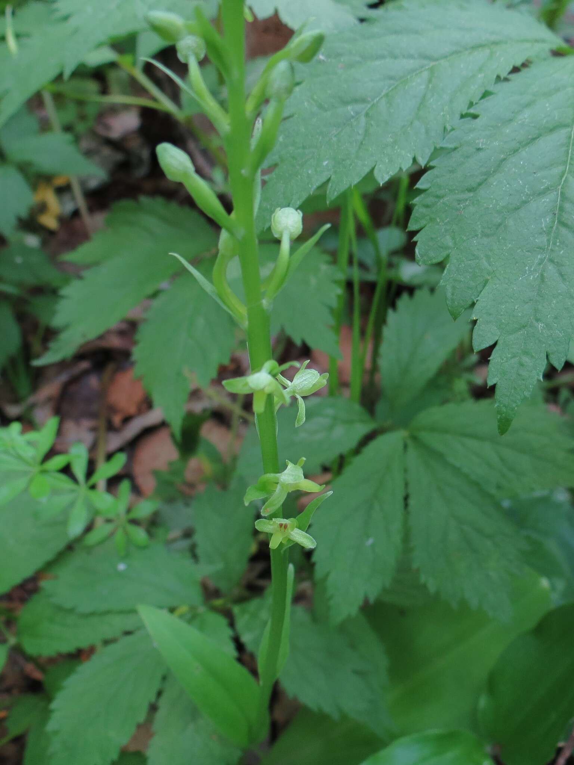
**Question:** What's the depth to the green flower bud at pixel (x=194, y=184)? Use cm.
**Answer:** Approx. 16.0 centimeters

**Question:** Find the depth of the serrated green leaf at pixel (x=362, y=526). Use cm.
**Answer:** Approx. 24.4 centimeters

